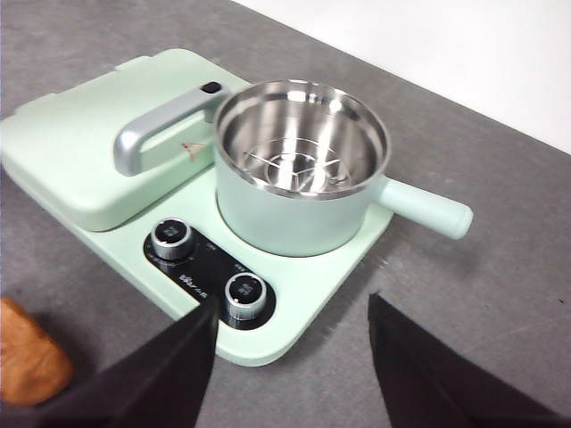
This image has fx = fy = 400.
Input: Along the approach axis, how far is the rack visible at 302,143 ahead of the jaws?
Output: 11.9 inches
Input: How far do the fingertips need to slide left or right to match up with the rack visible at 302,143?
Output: right 0.4 inches
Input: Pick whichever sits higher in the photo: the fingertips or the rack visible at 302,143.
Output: the rack visible at 302,143
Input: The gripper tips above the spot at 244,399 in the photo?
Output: yes
